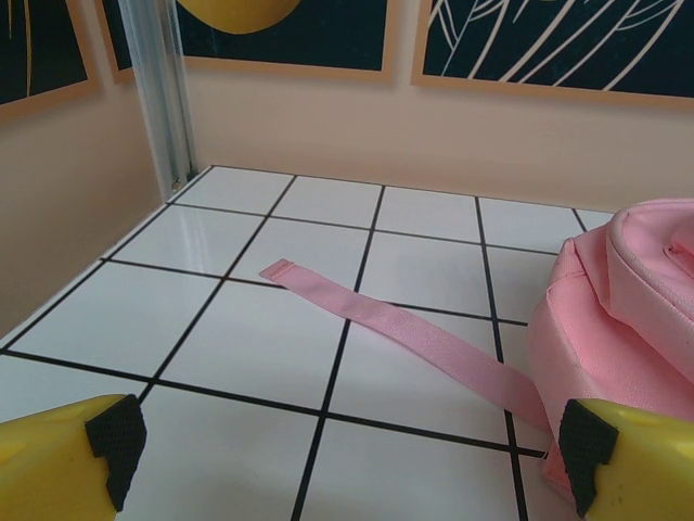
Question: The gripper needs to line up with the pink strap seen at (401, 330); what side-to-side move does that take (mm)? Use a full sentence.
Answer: The left-right offset of the pink strap seen at (401, 330) with respect to the end effector is 35 millimeters right.

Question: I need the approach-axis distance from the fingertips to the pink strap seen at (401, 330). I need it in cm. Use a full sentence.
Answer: Ignoring sideways offset, the pink strap seen at (401, 330) is ahead of the fingertips along the approach axis by 16.7 centimeters.

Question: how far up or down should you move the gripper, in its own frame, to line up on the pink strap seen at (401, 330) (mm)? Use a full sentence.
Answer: The gripper's vertical error to the pink strap seen at (401, 330), expressed in its own frame, is 95 millimeters down.

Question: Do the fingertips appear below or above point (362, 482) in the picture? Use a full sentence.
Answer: In the picture, the fingertips are above point (362, 482).

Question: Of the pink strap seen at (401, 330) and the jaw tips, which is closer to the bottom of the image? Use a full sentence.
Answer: The jaw tips are nearer the bottom of the image than the pink strap seen at (401, 330).

